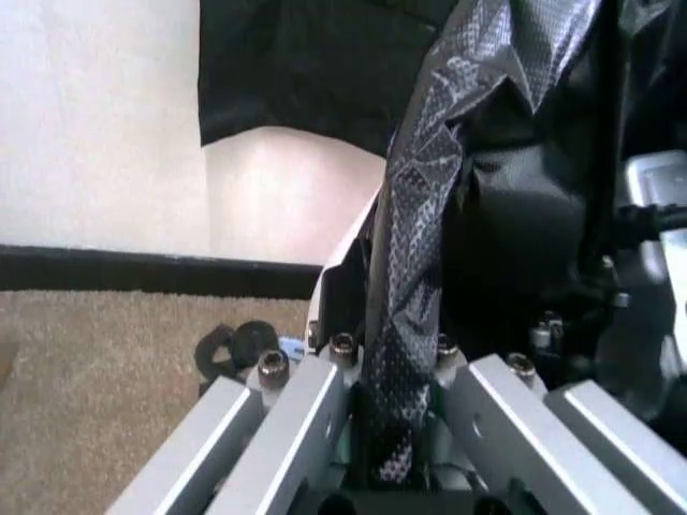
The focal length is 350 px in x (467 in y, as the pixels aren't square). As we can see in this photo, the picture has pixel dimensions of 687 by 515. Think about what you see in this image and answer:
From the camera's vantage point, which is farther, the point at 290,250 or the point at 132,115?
the point at 290,250

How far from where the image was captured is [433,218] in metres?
0.087

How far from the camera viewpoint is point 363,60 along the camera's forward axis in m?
0.343

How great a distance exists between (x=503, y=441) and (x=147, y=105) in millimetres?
392

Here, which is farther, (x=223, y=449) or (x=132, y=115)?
(x=132, y=115)

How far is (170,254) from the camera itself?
456 millimetres

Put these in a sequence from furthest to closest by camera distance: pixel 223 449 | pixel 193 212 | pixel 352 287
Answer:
pixel 193 212 → pixel 352 287 → pixel 223 449

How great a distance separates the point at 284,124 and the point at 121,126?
0.168 metres

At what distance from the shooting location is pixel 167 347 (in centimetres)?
43.9

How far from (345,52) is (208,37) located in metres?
0.124

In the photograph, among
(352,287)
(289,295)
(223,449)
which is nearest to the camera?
(223,449)

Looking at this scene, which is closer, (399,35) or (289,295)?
(399,35)

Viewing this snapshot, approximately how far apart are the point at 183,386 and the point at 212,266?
124 millimetres

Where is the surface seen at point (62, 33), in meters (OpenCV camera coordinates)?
(-0.246, -0.150, 0.305)

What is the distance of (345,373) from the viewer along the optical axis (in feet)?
0.303

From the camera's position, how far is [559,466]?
0.060 meters

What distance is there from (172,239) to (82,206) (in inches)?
3.85

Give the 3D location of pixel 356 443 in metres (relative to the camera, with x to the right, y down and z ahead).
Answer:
(0.004, 0.036, 0.090)

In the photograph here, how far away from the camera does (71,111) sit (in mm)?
338

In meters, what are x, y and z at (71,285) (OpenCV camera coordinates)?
(-0.340, 0.024, 0.435)

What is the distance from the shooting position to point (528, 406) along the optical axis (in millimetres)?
71

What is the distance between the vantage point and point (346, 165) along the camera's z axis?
444 mm

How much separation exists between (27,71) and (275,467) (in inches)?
15.84
